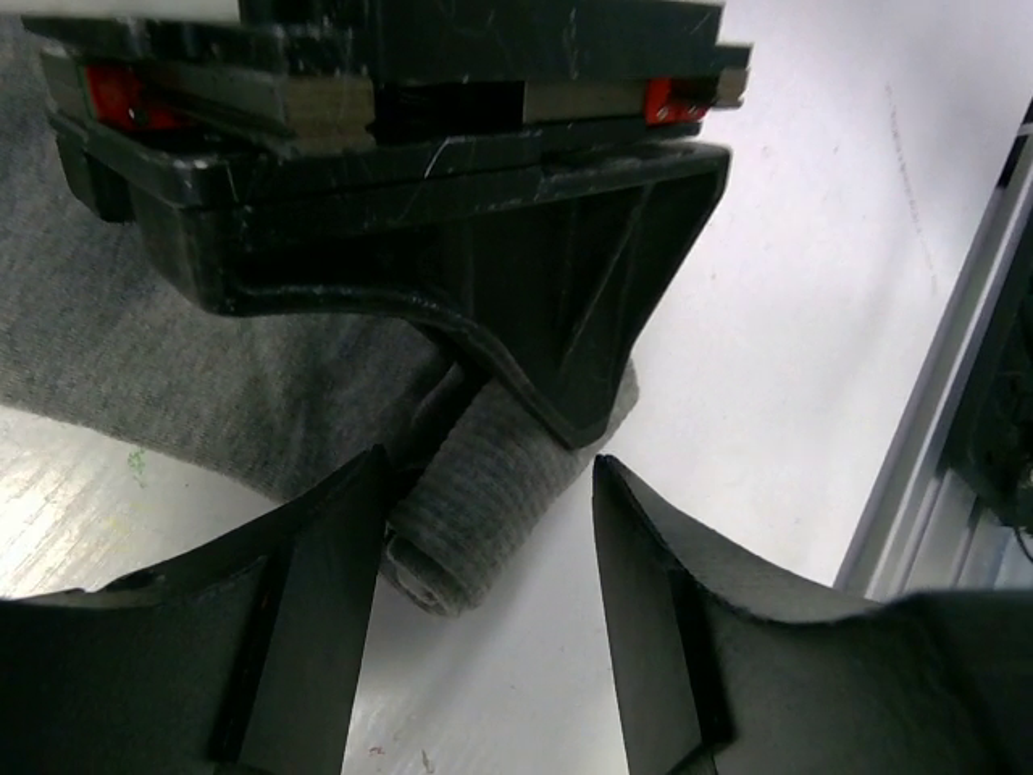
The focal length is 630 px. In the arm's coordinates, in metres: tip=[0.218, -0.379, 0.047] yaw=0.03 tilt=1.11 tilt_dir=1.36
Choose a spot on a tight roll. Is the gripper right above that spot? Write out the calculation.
Tight roll: pixel (486, 517)
Spot straight below the gripper: (489, 466)
Error right in the image ≈ 0.000 m
Error up in the image ≈ -0.012 m
Image right, in the arm's axes = (cos(yaw), sin(yaw)) = (cos(0.03), sin(0.03)) = (1.000, 0.030)
Image up, in the arm's axes = (-sin(yaw), cos(yaw)) = (-0.030, 1.000)
Move = error right × image right + error up × image up = 0.000 × (1.000, 0.030) + (-0.012) × (-0.030, 1.000) = (0.000, -0.012) m
Goal = tip + move = (0.218, -0.379) + (0.000, -0.012) = (0.218, -0.391) m
Distance to move = √(0.000² + (-0.012)²) = 0.012 m
Lined up (within 0.02 m)? 0.012 < 0.02, so yes
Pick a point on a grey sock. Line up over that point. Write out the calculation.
Grey sock: pixel (163, 357)
Spot straight below the gripper: (489, 466)
Error right in the image ≈ -0.072 m
Error up in the image ≈ 0.025 m
Image right, in the arm's axes = (cos(yaw), sin(yaw)) = (cos(0.03), sin(0.03)) = (1.000, 0.030)
Image up, in the arm's axes = (-sin(yaw), cos(yaw)) = (-0.030, 1.000)
Move = error right × image right + error up × image up = -0.072 × (1.000, 0.030) + 0.025 × (-0.030, 1.000) = (-0.073, 0.023) m
Goal = tip + move = (0.218, -0.379) + (-0.073, 0.023) = (0.145, -0.356) m
Distance to move = √((-0.073)² + 0.023²) = 0.077 m
Lined up to begin with (within 0.02 m)? 0.077 ≥ 0.02, so no
